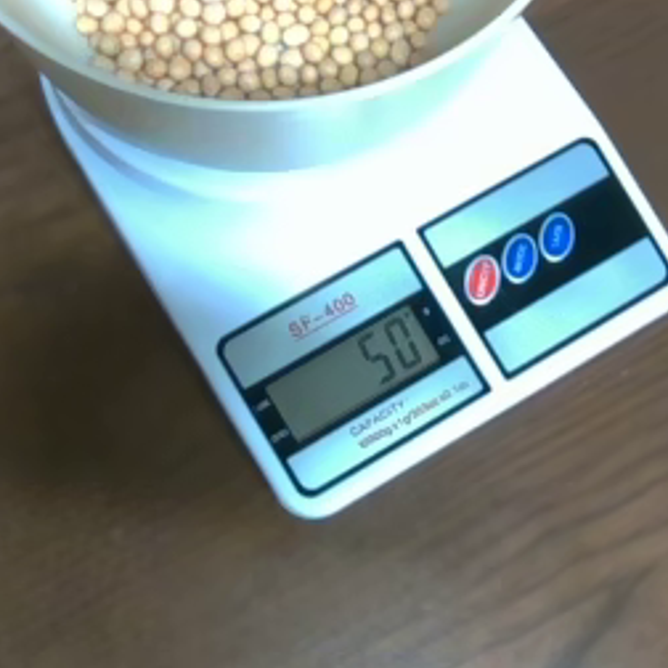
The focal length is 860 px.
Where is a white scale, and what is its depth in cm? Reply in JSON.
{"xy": [393, 282], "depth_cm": 27.1}
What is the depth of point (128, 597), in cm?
26.8
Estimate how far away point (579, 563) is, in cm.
27.8
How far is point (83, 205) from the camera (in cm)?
29.3
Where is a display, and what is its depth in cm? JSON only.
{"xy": [388, 353], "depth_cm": 26.9}
